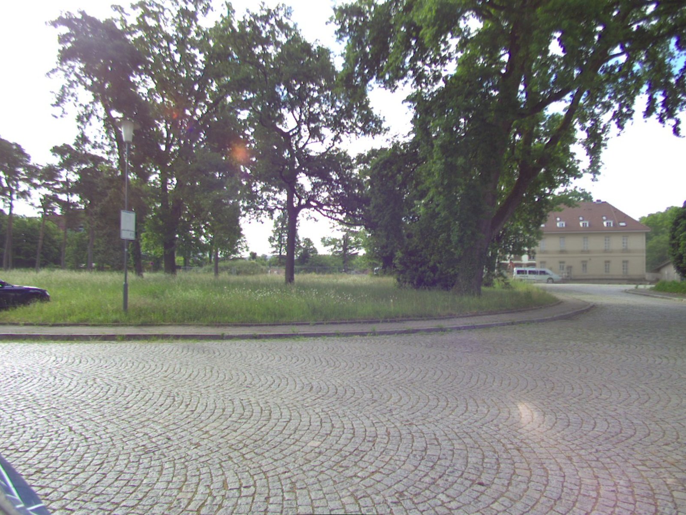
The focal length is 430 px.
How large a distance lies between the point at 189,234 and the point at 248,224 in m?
14.4

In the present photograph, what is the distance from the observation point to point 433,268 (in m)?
28.1

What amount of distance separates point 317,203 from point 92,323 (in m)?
19.3

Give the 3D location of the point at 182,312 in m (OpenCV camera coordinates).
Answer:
(-4.37, 1.44, 11.63)

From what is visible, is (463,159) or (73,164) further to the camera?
(73,164)

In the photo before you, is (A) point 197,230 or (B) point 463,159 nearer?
(B) point 463,159

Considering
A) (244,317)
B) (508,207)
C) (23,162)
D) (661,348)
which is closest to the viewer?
(661,348)

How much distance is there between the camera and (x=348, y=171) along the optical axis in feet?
95.4

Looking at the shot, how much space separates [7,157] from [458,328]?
67.8 meters

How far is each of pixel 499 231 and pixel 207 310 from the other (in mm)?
14284

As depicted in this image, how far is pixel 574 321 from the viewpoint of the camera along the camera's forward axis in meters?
13.9

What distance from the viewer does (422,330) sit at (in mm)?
11086

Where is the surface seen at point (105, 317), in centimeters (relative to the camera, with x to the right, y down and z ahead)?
(-627, 154, 1127)

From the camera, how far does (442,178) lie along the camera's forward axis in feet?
40.9

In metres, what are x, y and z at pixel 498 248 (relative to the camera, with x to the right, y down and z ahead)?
(8.28, -0.47, 22.83)

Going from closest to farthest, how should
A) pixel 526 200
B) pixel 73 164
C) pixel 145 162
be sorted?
pixel 526 200 → pixel 145 162 → pixel 73 164

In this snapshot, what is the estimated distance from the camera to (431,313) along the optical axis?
13365 mm

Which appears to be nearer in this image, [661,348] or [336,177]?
[661,348]

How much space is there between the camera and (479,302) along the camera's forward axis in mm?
16246

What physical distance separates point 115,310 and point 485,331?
1012cm

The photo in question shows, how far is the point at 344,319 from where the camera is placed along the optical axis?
39.5 ft

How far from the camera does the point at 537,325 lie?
1282 centimetres

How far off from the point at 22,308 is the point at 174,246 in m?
29.9
